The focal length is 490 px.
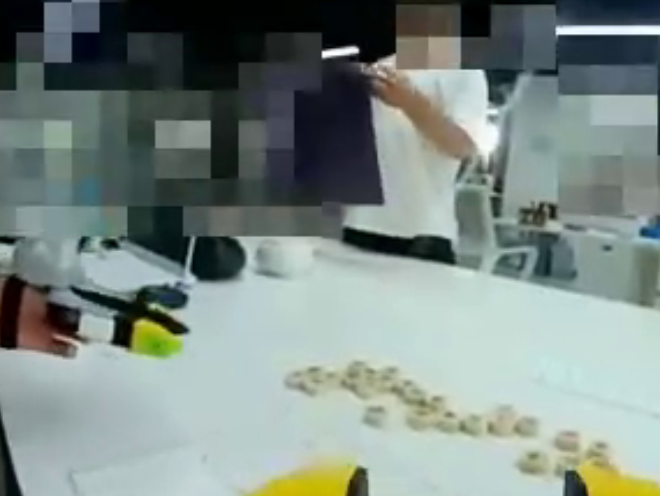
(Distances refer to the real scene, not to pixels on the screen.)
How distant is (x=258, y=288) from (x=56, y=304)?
59.7cm

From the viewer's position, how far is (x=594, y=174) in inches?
150.69

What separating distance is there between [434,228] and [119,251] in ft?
2.963

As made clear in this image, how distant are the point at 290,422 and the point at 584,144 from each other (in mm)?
4271

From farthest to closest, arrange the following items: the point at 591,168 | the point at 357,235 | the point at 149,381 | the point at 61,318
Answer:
the point at 591,168 > the point at 357,235 > the point at 149,381 > the point at 61,318

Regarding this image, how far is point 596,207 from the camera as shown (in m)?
3.715

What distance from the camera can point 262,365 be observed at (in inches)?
23.73

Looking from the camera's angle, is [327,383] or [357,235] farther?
[357,235]

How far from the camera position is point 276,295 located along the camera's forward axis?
0.945 metres

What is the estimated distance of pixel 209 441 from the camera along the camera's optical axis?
0.417 meters

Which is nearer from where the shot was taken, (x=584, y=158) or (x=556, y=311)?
(x=556, y=311)

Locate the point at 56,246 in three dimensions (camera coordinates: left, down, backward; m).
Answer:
(0.253, 0.000, -0.396)

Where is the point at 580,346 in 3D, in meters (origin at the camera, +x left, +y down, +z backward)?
(-0.399, 0.165, -0.707)

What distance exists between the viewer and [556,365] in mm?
623

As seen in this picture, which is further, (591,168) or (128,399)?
(591,168)

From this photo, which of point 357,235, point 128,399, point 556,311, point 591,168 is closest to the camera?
point 128,399

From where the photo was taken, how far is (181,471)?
365mm

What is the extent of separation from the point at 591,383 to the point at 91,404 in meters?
0.605

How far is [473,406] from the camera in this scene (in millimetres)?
506

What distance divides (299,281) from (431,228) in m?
0.545

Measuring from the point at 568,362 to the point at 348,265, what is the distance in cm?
71.0

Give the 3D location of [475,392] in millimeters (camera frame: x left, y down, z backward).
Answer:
(-168, 175, -545)

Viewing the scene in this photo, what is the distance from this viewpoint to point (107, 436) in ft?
1.305
